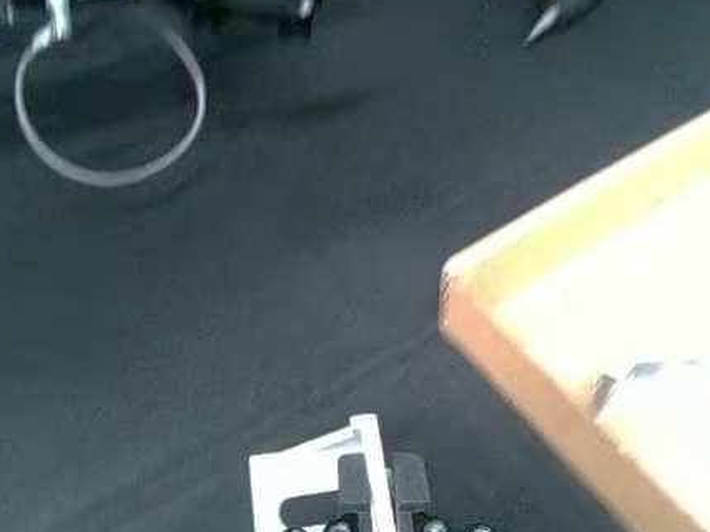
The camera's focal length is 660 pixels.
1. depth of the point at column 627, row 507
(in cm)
about 21.6 cm
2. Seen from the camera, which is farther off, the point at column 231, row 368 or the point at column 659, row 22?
the point at column 659, row 22
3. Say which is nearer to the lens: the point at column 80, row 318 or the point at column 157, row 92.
the point at column 80, row 318
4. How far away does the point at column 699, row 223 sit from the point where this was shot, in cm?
about 30.6 cm
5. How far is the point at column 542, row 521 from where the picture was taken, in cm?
about 22.5 cm
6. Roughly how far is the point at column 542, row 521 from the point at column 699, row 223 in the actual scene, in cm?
about 16.4 cm
